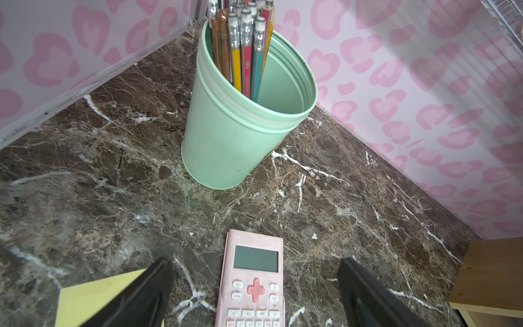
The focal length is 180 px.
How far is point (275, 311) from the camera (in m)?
0.206
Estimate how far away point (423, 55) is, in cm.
34.2
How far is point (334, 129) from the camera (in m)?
0.439
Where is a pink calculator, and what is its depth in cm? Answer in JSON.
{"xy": [251, 301], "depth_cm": 20.1}
